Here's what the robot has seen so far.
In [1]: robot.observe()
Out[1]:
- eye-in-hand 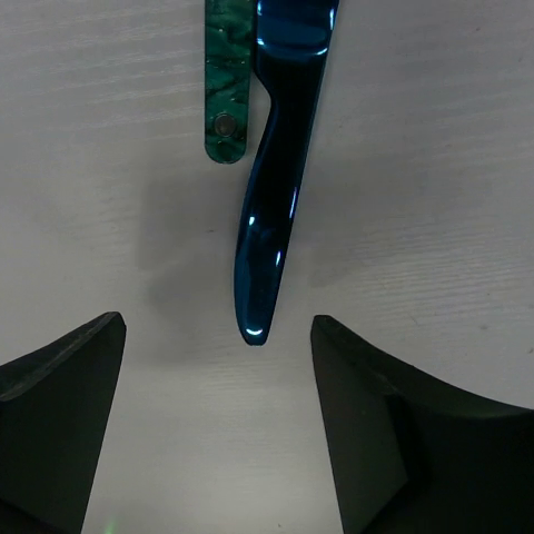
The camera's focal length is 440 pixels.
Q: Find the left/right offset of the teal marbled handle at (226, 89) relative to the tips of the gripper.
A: 4 mm to the right.
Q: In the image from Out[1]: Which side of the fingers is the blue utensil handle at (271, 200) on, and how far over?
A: 18 mm to the right.
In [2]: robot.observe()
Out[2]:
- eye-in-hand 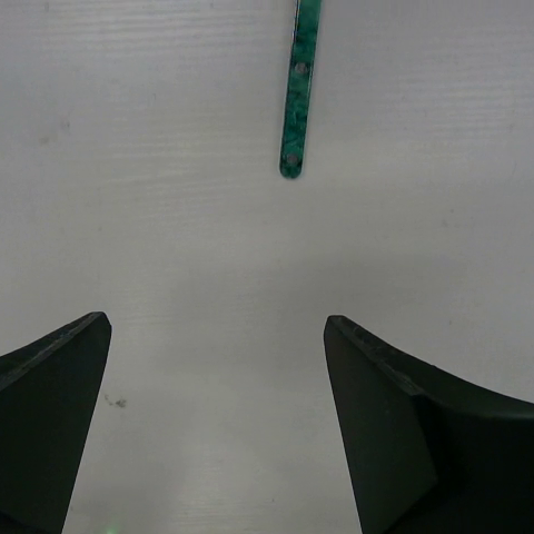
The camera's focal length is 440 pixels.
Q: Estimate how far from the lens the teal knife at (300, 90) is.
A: 229 mm.
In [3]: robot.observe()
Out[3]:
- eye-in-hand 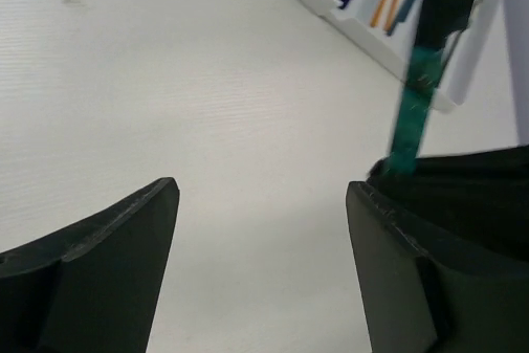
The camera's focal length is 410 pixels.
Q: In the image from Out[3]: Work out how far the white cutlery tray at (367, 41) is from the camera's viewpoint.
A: 484 mm.
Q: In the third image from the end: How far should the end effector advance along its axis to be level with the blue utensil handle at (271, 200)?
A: 22 mm.
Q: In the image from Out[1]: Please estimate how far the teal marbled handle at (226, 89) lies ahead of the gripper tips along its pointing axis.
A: 28 mm.
